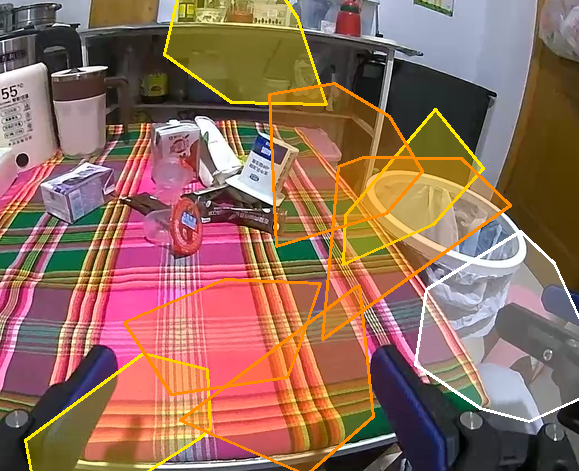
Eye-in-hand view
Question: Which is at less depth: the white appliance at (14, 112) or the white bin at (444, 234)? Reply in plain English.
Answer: Comparing the white appliance at (14, 112) with the white bin at (444, 234), the nearer to the camera is the white appliance.

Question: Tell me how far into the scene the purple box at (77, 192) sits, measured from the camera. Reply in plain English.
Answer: The depth at the purple box at (77, 192) is 28.6 cm.

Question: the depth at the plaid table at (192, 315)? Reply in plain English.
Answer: From the lens, the plaid table at (192, 315) is about 22.2 cm away.

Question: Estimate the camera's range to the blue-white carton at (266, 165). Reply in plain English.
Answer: Along the camera's viewing axis, the blue-white carton at (266, 165) is 33.6 cm out.

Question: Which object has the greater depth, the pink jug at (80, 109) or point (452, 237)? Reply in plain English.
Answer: Of the pink jug at (80, 109) and point (452, 237), the more remote from the camera is point (452, 237).

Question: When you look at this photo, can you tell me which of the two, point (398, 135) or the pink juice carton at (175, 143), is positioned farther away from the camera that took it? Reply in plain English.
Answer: As for point (398, 135) and the pink juice carton at (175, 143), the farther away is point (398, 135).

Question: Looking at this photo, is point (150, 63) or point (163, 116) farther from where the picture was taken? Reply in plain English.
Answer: Given point (150, 63) and point (163, 116), the farther one from the lens is point (163, 116).

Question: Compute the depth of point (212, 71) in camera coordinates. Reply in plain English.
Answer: The z-distance from the camera to point (212, 71) is 118.1 cm.

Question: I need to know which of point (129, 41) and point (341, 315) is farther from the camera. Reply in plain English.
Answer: For point (129, 41) versus point (341, 315), the deeper object is point (129, 41).

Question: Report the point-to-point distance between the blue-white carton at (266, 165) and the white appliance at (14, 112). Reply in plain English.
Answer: The blue-white carton at (266, 165) and the white appliance at (14, 112) sit about 37.0 cm from each other.

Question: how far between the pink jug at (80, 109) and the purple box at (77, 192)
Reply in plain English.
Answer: Measured point to point, the pink jug at (80, 109) and the purple box at (77, 192) are 19.3 cm apart.

